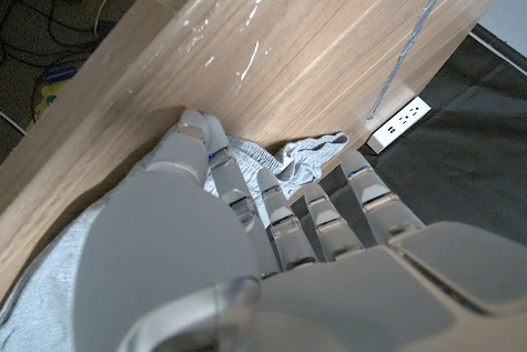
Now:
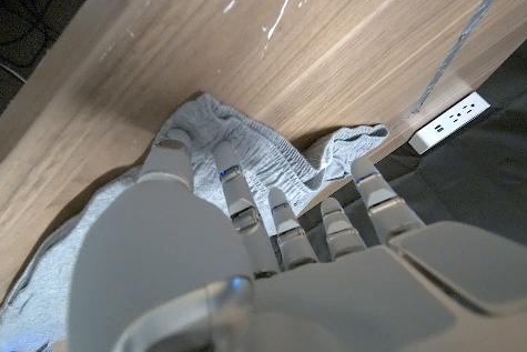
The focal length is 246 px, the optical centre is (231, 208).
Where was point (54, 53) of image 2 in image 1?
[59, 108]
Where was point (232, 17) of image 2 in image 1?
[211, 68]
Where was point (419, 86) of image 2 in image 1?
[371, 98]
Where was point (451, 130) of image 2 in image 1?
[401, 131]
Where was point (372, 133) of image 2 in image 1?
[334, 141]
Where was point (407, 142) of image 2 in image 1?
[366, 143]
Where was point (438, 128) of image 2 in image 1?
[391, 129]
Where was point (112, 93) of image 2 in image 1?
[110, 137]
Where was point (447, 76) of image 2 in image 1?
[393, 87]
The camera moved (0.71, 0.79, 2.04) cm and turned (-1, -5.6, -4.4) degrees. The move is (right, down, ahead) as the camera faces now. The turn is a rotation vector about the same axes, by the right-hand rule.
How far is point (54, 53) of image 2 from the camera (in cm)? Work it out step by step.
Same point in image 1: (59, 108)
Lens distortion: small, but non-square pixels can throw off triangulation
Depth by eye ≈ 10.2 cm
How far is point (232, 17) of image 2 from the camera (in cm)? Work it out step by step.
Same point in image 1: (211, 68)
Lens distortion: small, but non-square pixels can throw off triangulation
Depth by eye ≈ 11.4 cm
